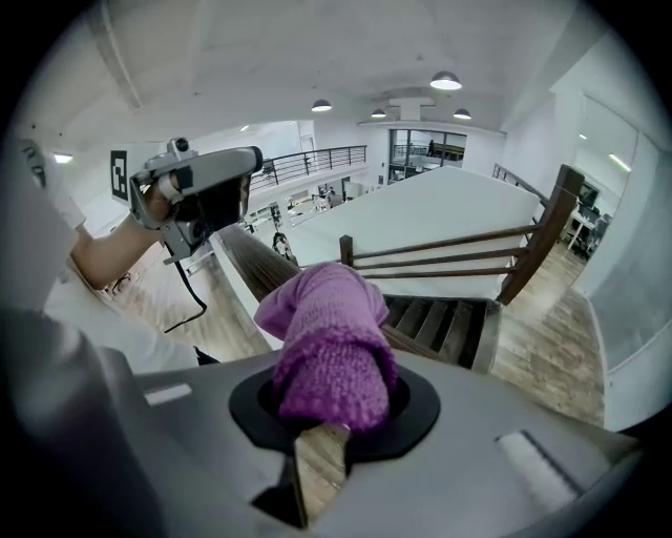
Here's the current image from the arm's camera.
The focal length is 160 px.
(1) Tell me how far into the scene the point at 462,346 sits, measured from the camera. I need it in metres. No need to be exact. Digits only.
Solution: 1.04
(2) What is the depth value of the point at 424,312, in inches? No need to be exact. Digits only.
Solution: 65
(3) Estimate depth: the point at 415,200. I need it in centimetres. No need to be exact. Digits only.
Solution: 136
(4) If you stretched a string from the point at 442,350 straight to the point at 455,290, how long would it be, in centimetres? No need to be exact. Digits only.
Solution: 69
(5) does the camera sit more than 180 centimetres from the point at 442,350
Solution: no
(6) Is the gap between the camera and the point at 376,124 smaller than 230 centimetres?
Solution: no
